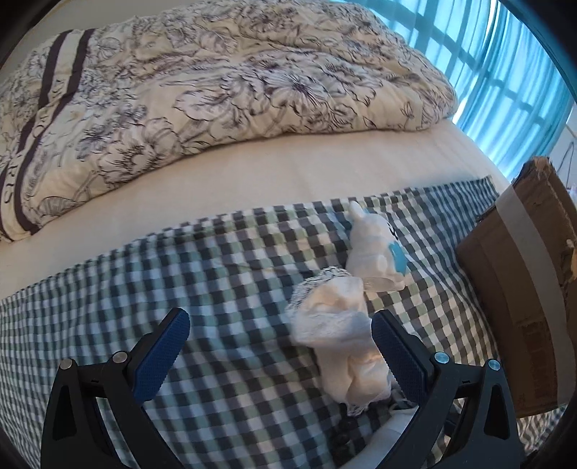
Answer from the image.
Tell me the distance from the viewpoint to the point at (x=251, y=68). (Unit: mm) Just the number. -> 237
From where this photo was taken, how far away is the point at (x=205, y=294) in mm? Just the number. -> 167
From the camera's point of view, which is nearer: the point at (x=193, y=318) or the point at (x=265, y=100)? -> point at (x=193, y=318)
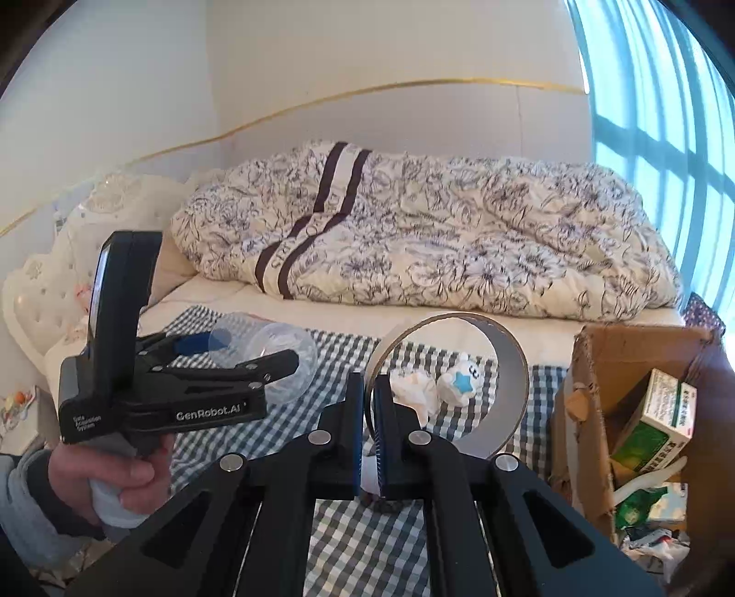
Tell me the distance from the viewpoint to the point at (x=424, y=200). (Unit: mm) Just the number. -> 761
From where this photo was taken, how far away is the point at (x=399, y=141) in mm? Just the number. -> 1102
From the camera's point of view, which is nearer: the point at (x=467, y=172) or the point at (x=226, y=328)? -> point at (x=226, y=328)
